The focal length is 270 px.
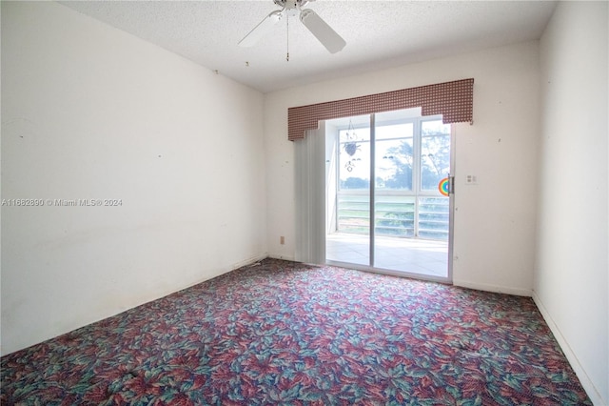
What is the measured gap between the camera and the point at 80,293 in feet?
7.09

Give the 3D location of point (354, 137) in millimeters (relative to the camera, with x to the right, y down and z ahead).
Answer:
(1059, -1382, 5805)

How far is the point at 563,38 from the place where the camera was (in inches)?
75.5

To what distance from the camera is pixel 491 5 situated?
208 centimetres

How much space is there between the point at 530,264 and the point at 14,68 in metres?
4.46

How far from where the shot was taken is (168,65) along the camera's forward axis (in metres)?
2.78

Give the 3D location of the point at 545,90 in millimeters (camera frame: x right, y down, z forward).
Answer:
(2080, -972, 2361)

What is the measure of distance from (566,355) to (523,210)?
1375mm

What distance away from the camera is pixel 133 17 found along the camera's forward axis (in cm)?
221

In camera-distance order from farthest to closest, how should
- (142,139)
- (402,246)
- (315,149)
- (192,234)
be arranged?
(402,246) → (315,149) → (192,234) → (142,139)

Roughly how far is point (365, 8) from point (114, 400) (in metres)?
3.01

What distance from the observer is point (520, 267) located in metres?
2.70

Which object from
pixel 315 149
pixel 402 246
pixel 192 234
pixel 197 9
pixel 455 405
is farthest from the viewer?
pixel 402 246

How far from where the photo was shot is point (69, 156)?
6.87 ft

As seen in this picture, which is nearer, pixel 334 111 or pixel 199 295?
pixel 199 295

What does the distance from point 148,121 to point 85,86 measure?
0.53 m

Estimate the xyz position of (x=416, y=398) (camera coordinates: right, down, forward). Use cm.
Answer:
(59, 103, 144)

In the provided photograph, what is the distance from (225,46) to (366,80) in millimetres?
1666

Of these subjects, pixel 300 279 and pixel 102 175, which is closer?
pixel 102 175

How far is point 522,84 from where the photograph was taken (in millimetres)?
2615

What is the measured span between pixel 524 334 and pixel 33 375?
3262mm

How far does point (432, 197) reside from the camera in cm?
554

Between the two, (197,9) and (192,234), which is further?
(192,234)
